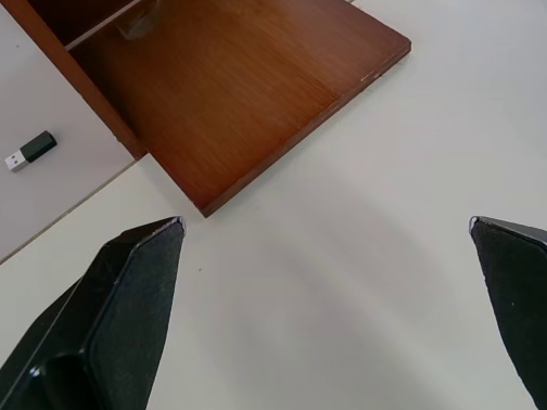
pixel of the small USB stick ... [28, 150]
